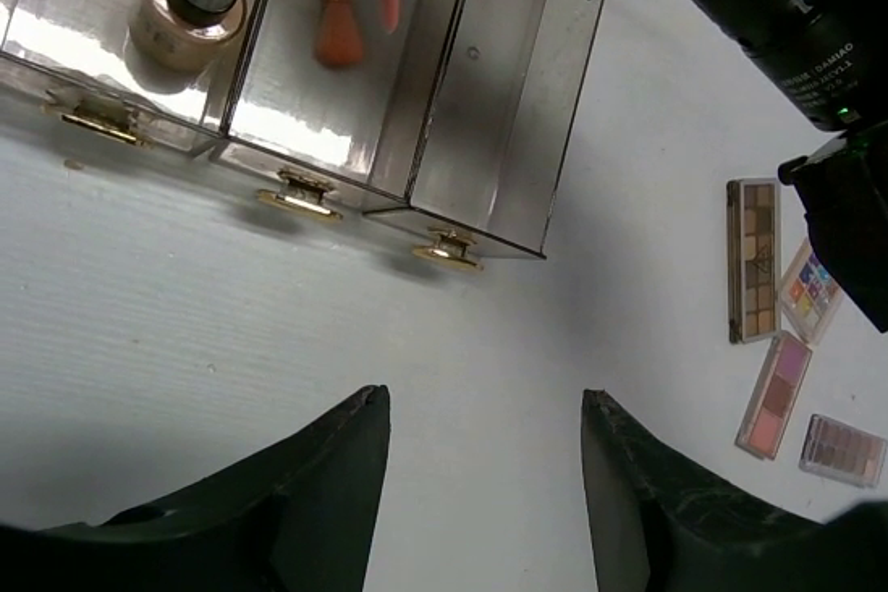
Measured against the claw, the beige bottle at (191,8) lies left.
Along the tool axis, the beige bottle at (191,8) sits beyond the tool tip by 15.1 centimeters.
